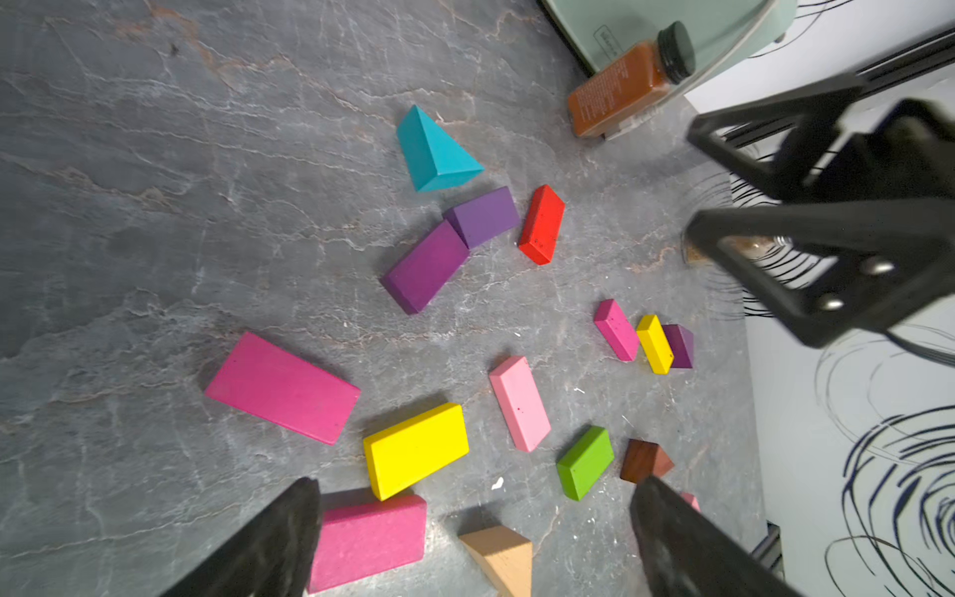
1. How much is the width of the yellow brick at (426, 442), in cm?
Maybe 3.3 cm.
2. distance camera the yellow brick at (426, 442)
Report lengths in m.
0.197 m from the camera.
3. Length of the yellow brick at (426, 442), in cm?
Somewhere around 6.1 cm.
